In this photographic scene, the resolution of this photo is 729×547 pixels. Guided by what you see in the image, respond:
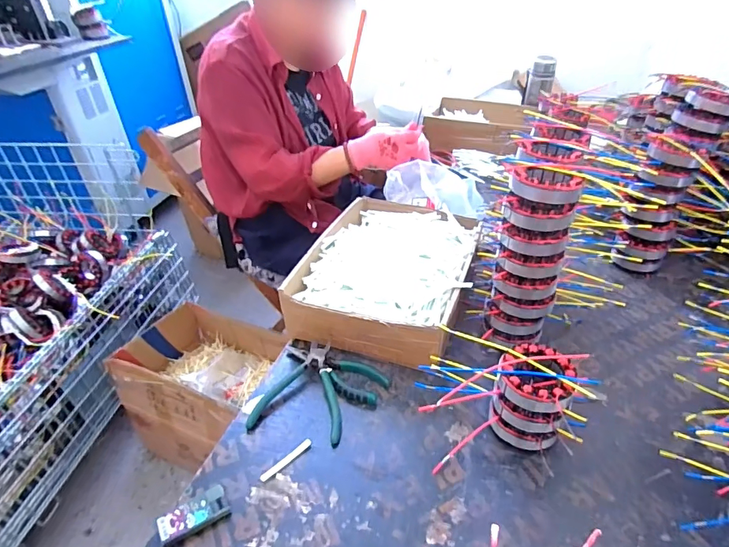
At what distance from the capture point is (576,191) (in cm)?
52.7

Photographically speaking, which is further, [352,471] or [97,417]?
[97,417]

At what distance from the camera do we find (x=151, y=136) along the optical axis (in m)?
1.129

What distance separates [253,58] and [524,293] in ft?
2.285

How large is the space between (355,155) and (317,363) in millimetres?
473

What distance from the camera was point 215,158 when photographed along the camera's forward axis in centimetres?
105.7

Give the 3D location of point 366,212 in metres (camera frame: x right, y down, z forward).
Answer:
(0.006, -0.111, 0.853)

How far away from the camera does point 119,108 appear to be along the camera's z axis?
1.825 m

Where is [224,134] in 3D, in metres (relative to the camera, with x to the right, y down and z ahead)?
(-0.278, -0.278, 0.951)

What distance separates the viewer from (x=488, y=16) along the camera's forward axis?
182.7 centimetres

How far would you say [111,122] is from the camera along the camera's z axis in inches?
71.15

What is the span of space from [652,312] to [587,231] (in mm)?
181

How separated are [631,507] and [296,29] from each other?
103.5 cm

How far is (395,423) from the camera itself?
566 millimetres

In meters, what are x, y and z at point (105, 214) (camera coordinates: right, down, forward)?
(-0.734, -0.165, 1.363)

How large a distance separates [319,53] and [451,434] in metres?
0.885

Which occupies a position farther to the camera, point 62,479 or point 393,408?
point 62,479

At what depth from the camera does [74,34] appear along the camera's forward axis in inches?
60.46

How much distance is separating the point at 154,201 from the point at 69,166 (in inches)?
28.33

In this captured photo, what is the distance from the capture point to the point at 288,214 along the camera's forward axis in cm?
107.5

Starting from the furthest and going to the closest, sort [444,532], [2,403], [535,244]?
[2,403]
[535,244]
[444,532]

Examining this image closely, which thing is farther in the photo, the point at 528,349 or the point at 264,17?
the point at 264,17

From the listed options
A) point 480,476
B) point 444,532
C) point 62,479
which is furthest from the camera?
point 62,479
